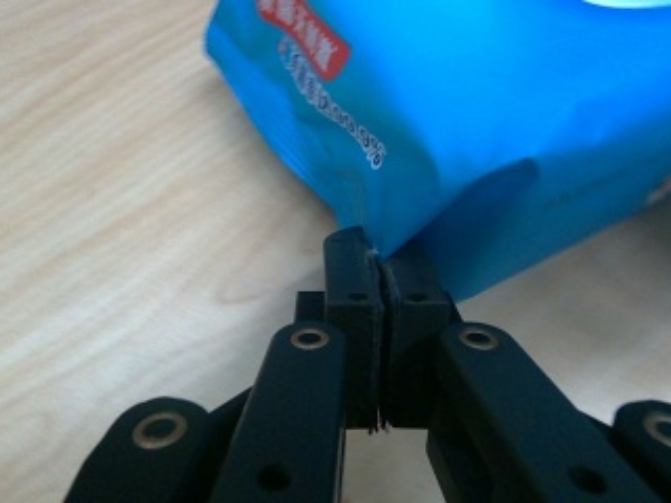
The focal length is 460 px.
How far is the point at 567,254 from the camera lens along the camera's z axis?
0.131 metres

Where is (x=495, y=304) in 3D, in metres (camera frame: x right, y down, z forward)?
(0.044, 0.015, 0.125)

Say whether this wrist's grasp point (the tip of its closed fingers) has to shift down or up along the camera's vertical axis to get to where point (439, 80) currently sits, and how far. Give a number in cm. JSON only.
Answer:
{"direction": "up", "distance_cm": 3.6}

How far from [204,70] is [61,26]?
0.075 meters

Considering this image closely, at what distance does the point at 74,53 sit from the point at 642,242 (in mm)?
217

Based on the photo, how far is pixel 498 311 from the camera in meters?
0.124

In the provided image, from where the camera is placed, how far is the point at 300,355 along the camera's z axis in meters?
0.069

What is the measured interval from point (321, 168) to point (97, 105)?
10.8 centimetres

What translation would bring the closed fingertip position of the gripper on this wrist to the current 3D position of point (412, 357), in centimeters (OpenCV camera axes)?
(0.6, 1.2, -3.3)

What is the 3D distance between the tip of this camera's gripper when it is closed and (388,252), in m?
0.018

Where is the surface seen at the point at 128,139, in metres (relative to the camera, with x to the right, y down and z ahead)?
(-0.074, -0.040, 0.160)

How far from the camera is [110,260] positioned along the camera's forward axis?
13.8cm

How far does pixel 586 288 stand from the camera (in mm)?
126

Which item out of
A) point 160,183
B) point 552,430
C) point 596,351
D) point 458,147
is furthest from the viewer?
point 160,183

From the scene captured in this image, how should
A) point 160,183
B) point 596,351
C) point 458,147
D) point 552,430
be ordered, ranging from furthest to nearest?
point 160,183 → point 596,351 → point 458,147 → point 552,430

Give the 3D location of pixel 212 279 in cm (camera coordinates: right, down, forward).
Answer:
(-3.6, 0.8, 13.3)

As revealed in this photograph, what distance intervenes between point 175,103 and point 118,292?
75mm

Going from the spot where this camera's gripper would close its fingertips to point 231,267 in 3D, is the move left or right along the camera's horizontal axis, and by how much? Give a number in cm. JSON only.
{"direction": "left", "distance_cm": 3.8}

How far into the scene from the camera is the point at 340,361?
0.068 metres

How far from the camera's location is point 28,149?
0.525ft

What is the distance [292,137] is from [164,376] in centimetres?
7.3

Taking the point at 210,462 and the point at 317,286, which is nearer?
the point at 210,462

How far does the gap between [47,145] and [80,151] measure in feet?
0.047

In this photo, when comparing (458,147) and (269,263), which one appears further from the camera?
(269,263)

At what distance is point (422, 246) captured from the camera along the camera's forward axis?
0.097 m

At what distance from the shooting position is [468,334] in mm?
75

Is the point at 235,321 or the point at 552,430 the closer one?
the point at 552,430
